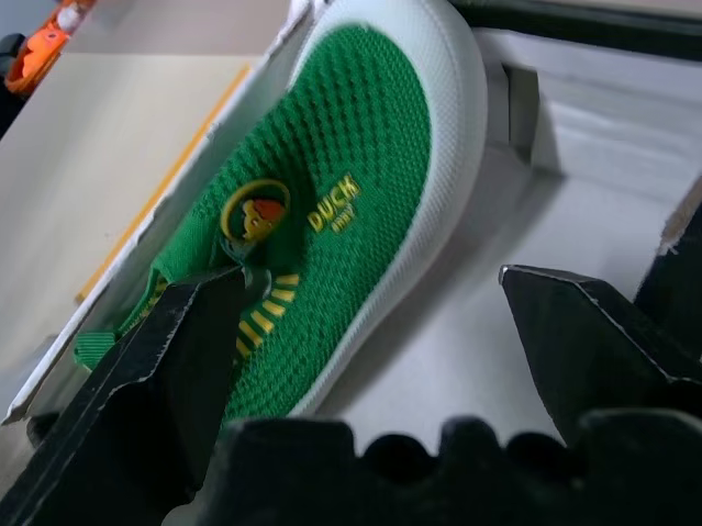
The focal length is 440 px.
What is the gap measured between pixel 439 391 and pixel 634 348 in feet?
0.259

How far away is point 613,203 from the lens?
13.3cm

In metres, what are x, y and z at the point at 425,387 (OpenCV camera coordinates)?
(0.024, 0.040, 0.139)

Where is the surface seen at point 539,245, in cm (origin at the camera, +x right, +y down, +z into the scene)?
(6.0, -0.6, 13.9)

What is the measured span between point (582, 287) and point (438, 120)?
2.33 inches

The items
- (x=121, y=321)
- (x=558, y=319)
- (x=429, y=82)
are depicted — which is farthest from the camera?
(x=121, y=321)

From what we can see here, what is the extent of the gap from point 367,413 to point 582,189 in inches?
3.97

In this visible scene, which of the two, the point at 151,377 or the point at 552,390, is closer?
the point at 151,377

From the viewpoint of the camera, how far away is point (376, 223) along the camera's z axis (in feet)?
0.417

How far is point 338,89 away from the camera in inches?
5.13

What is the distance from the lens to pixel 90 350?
0.140m

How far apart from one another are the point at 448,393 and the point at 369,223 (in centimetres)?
5.9

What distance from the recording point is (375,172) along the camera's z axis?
5.05 inches

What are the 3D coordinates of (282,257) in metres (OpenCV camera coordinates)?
(-0.022, -0.002, 0.141)

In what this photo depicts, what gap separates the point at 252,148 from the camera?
137mm

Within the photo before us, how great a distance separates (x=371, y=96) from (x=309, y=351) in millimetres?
79

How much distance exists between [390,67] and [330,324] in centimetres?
7.6

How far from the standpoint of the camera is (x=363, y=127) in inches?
5.09

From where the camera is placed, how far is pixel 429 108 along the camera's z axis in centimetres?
11.5

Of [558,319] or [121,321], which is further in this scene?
[121,321]

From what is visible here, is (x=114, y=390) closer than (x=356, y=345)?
Yes

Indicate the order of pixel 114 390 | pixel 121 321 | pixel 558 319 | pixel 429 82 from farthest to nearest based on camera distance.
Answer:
1. pixel 121 321
2. pixel 429 82
3. pixel 558 319
4. pixel 114 390

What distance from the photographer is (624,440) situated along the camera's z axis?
0.174ft
